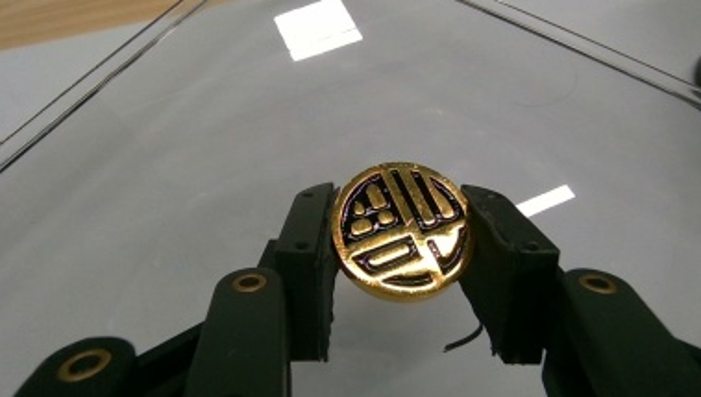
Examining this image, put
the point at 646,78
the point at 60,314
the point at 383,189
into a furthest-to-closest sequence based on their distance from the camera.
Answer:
the point at 646,78, the point at 60,314, the point at 383,189

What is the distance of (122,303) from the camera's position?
136mm

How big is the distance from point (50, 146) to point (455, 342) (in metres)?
0.171

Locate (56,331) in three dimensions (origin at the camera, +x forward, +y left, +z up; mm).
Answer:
(131, 95, -43)

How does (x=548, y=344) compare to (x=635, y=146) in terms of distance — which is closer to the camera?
(x=548, y=344)

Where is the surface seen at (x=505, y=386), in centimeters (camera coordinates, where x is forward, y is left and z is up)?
(13.0, -5.1, -6.2)

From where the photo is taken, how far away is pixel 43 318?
133 millimetres

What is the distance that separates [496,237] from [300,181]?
9.6 cm

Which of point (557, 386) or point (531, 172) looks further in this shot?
point (531, 172)

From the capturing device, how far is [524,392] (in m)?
0.129

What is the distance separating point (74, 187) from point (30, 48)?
0.260 ft

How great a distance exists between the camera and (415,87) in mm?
183

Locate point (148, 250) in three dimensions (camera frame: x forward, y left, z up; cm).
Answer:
(14.4, 7.2, -1.8)

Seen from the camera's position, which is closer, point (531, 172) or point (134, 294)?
point (134, 294)

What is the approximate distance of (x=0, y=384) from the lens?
0.124 meters

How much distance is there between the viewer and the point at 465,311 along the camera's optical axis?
140 mm

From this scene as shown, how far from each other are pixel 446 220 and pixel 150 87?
0.487 ft

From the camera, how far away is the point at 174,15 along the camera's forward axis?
19.6 cm

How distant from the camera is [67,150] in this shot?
161 millimetres

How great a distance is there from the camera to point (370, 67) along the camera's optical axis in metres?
0.186

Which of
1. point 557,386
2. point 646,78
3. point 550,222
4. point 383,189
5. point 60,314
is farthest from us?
point 646,78

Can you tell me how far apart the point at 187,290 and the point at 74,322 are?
3.6 centimetres

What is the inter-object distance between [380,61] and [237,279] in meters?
0.146
